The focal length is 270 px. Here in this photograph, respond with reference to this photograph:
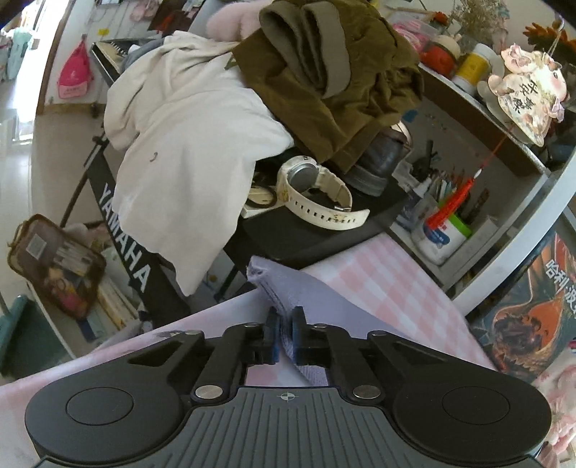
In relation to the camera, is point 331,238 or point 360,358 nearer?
point 360,358

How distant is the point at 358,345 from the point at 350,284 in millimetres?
169

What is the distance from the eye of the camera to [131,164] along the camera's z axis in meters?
0.243

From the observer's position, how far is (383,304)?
263 mm

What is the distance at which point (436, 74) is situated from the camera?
38.5 cm

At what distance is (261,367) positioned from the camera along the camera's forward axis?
0.139 meters

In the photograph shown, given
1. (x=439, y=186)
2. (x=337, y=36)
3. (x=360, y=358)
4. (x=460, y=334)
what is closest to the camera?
(x=360, y=358)

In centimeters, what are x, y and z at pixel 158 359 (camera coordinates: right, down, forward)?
(-4.3, 3.6, 7.5)

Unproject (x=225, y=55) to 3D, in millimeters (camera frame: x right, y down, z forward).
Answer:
(-80, -248, 273)

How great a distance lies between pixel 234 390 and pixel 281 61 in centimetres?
30.7

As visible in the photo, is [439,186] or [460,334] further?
[439,186]

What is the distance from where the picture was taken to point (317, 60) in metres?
0.225

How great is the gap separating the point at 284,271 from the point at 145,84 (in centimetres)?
29.1

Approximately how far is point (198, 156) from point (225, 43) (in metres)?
0.226

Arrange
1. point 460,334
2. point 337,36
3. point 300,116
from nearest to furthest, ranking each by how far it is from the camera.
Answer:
1. point 337,36
2. point 300,116
3. point 460,334

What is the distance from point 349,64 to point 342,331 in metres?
0.268

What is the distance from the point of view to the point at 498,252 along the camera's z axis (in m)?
0.345

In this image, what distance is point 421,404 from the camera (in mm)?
51

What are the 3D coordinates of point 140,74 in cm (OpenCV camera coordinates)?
(-19.3, -22.6, 25.6)

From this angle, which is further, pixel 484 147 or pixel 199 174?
pixel 484 147

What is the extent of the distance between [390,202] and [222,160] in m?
0.261

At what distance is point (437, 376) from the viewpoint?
60 millimetres

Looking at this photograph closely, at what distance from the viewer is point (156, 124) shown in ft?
0.772
